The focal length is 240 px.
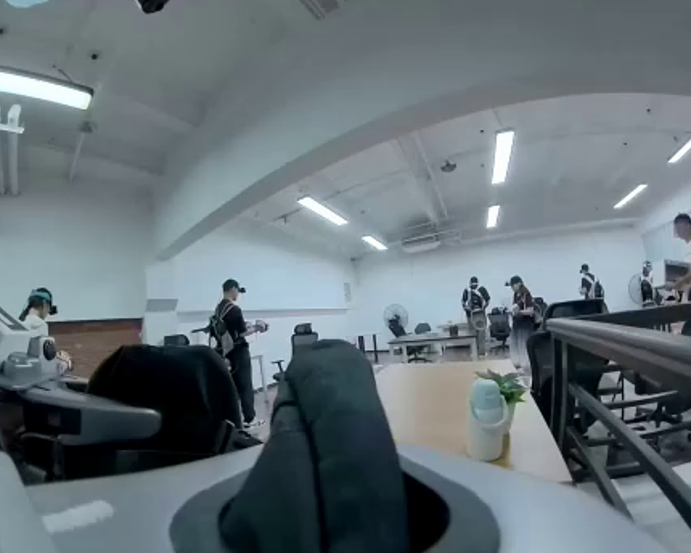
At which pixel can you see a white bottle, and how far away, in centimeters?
[489,423], 42.8 centimeters

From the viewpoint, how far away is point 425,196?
4.844 metres

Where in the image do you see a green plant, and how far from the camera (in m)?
(508, 385), 0.543 m

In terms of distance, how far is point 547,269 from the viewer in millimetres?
5229

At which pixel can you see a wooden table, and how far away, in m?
[444,388], 1.022 m

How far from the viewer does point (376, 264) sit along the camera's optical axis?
276.23 inches

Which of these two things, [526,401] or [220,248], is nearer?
[526,401]

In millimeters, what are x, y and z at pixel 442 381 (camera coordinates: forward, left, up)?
(1127, -509, -531)

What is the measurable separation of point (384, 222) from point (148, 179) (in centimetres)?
495.2

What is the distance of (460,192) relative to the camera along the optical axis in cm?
513.9

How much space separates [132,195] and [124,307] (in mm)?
1475

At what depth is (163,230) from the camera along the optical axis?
8.180ft

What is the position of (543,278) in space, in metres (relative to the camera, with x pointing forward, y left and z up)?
(5.255, -5.047, 0.100)

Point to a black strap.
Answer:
[323,420]

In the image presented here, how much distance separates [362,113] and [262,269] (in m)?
3.563

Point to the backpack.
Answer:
(172, 388)

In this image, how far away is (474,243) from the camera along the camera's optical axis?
609.9 cm

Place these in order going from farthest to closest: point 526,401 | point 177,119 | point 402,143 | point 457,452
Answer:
point 402,143 > point 177,119 > point 526,401 > point 457,452

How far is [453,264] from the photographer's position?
20.619ft

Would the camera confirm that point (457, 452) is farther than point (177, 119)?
No

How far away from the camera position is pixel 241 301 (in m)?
3.860

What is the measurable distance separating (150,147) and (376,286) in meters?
5.939
